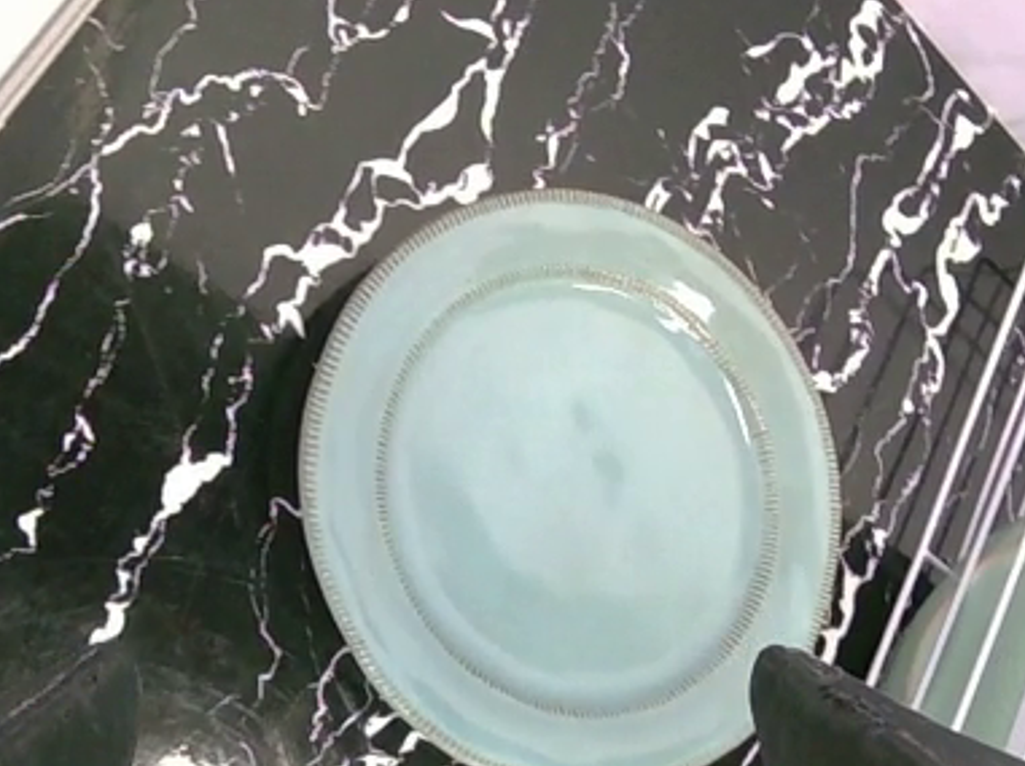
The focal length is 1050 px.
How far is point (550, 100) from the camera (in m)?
0.430
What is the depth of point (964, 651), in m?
0.428
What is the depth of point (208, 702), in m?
0.358
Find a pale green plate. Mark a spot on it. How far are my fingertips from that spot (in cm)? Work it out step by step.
Where the fingertips would meet: pixel (453, 673), depth ≈ 14.9 cm
Pale green plate: pixel (574, 479), depth ≈ 40.0 cm
Ahead = object depth - fingertip depth = 40.0 - 14.9 = 25.1 cm
Right of the fingertips ≈ 4.3 cm
Down from the fingertips ≈ -4.1 cm
Total distance = √(ahead² + right² + down²) = √(25.1² + 4.3² + (-4.1)²) = 25.8 cm
